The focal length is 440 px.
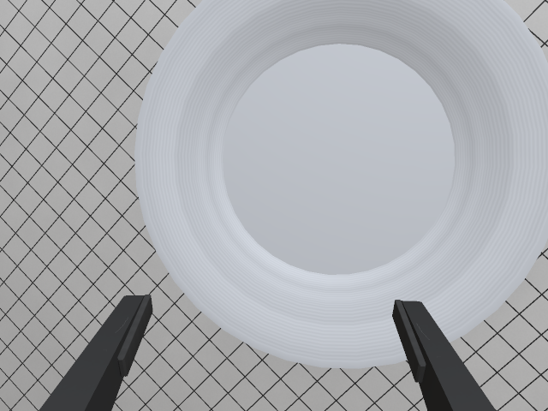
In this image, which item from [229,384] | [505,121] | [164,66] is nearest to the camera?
[505,121]

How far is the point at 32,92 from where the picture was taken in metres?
0.25

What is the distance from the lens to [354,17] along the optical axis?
0.21 m

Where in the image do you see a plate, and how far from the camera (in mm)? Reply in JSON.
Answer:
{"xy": [345, 168], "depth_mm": 219}

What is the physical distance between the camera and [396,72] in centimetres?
21.2

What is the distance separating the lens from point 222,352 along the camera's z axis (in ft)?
0.79

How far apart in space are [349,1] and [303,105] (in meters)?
0.05

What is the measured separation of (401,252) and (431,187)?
0.114 feet

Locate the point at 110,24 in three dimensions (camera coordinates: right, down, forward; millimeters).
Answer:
(-90, -99, 241)

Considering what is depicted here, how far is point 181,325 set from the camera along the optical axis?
9.58 inches

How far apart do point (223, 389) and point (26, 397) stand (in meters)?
0.12

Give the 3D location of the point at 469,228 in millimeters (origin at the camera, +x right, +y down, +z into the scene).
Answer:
(91, 11, 205)

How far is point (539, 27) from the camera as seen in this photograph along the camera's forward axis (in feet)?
0.67

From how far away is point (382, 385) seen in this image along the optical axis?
0.23m

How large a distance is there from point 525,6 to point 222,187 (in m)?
0.17

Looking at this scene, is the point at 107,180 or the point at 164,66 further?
the point at 107,180

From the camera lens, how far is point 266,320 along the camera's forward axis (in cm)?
22.1

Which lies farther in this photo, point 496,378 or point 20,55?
point 20,55
